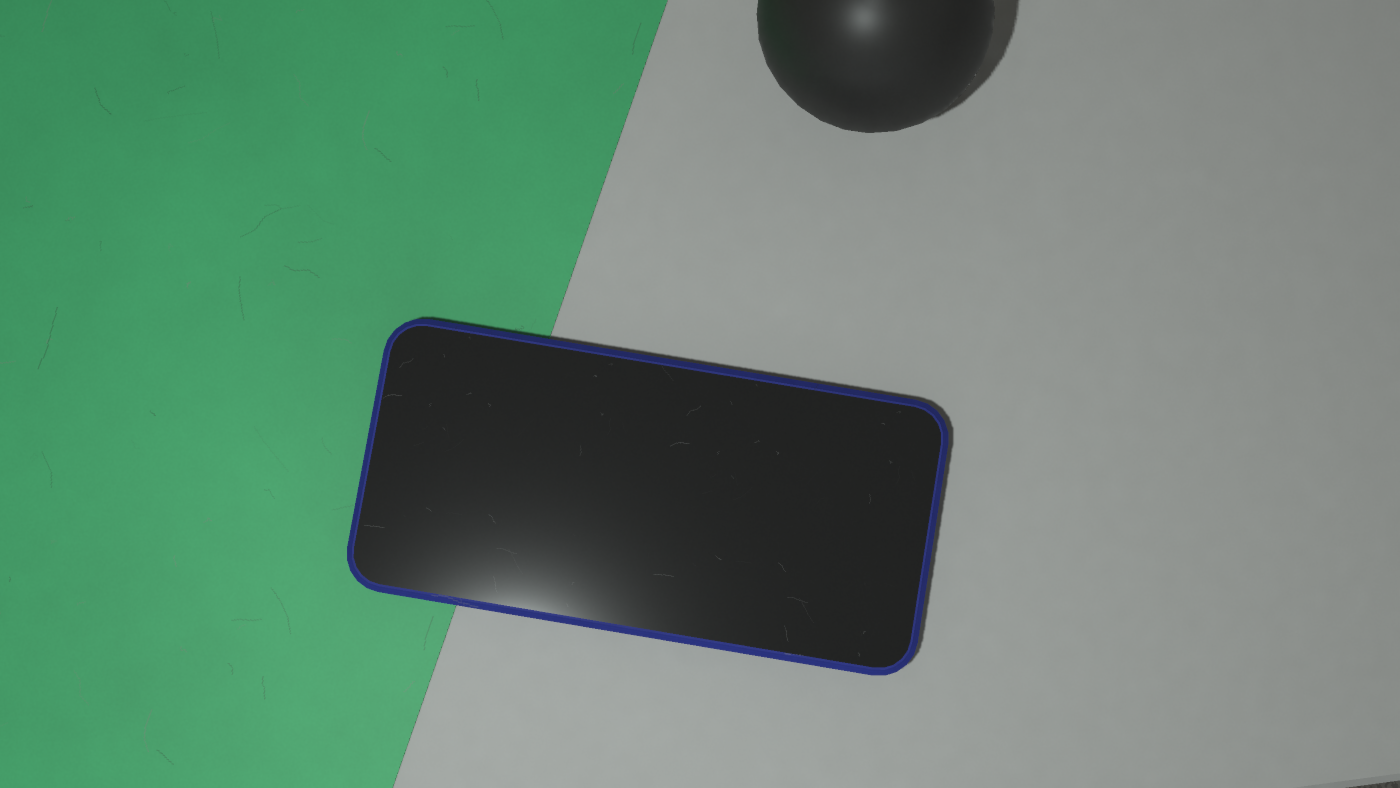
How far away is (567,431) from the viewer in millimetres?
451

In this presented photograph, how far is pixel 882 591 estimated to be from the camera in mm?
446

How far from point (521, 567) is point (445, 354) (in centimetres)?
5.6

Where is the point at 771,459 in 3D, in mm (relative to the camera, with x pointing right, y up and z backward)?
(18, -16, -450)

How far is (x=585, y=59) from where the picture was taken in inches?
18.44

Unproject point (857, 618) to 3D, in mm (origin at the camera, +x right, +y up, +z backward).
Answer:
(38, -54, -446)

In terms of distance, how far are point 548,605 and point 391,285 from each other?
0.296 feet

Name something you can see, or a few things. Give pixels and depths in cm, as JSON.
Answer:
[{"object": "phone", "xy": [649, 497], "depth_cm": 44.9}]

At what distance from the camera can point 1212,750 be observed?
45.1cm

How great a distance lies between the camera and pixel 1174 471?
458 mm

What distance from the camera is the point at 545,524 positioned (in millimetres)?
448

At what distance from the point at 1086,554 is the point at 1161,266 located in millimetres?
75

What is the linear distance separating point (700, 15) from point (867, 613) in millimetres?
158

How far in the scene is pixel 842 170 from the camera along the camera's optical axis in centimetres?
46.6

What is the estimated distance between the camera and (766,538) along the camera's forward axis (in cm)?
44.8
